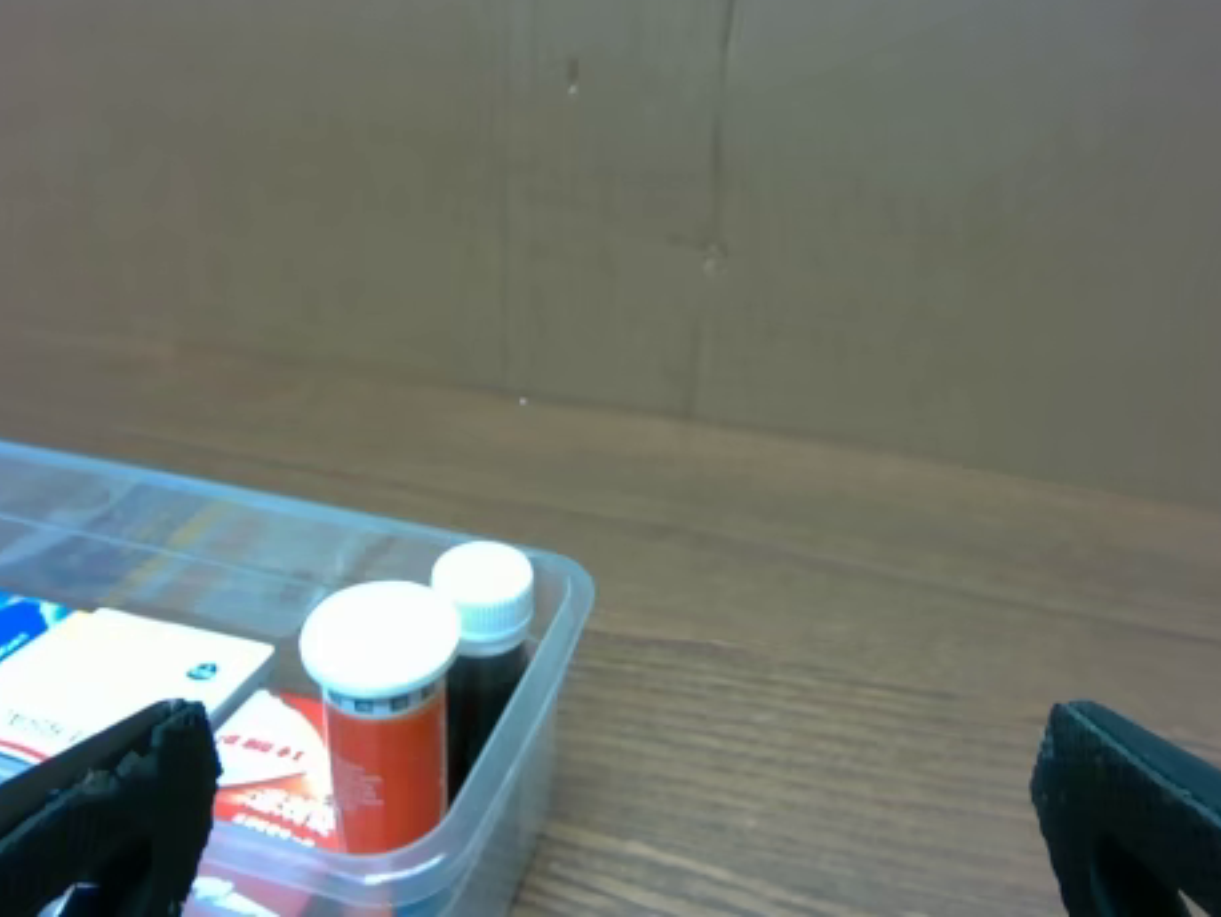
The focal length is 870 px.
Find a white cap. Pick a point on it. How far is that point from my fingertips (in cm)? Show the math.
Where the fingertips would meet: at (611, 751), depth ≈ 9.5 cm
White cap: at (481, 571), depth ≈ 25.4 cm
Forward = object depth - fingertip depth = 25.4 - 9.5 = 15.9 cm
Right of the fingertips ≈ -3.9 cm
Down from the fingertips ≈ 0.6 cm
Total distance = √(forward² + right² + down²) = √(15.9² + (-3.9)² + 0.6²) = 16.4 cm
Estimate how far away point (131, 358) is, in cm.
70.5
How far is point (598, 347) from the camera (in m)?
0.643
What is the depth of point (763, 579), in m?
0.459
